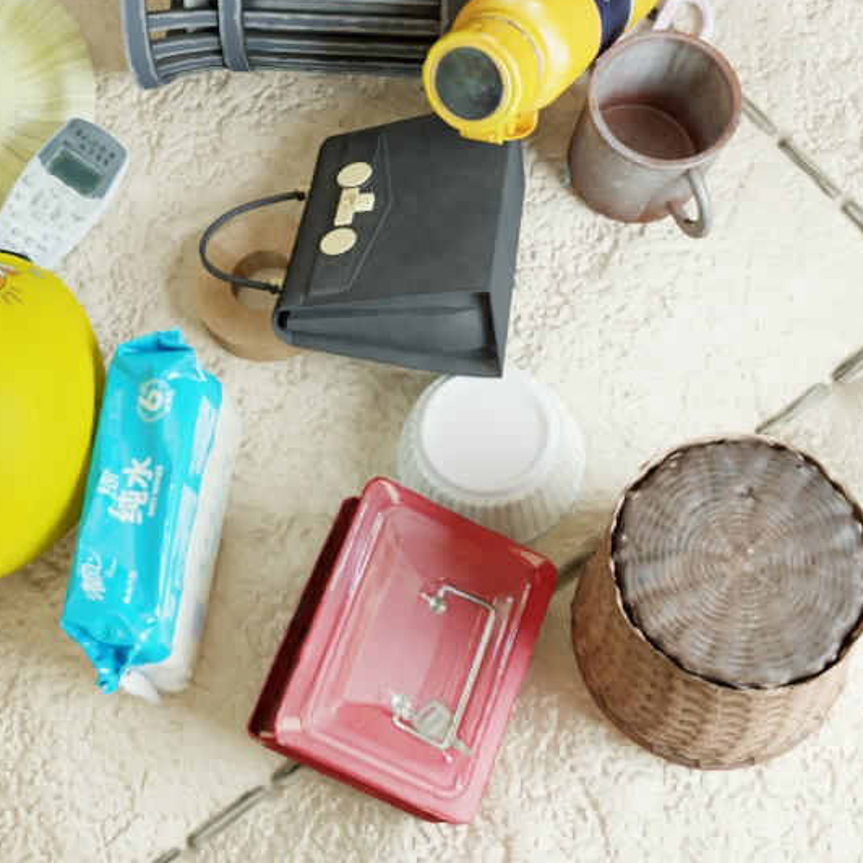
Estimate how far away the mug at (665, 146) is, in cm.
91.9
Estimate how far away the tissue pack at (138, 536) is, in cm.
87.3
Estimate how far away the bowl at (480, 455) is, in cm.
88.6
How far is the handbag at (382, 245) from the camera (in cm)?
92.8
